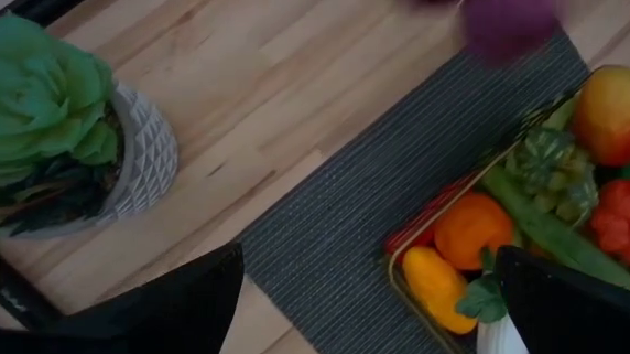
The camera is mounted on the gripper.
How much up-down offset separates the orange-red fruit at (618, 115) from the TCP's approach line in the tool frame? 2.5 centimeters up
Tell me the sideways distance I'd have to cover to line up with the white patterned pot at (150, 156). 15.9 centimeters to the left
Along the approach direction, how far must the gripper still advance to reach the orange-red fruit at (618, 115)? approximately 18.2 centimeters
How much more forward travel do the fingers need to be level with the white patterned pot at (150, 156)? approximately 17.2 centimeters
How far to the left or right of where the gripper is pointing is the orange-red fruit at (618, 115)? 20.2 centimeters to the right
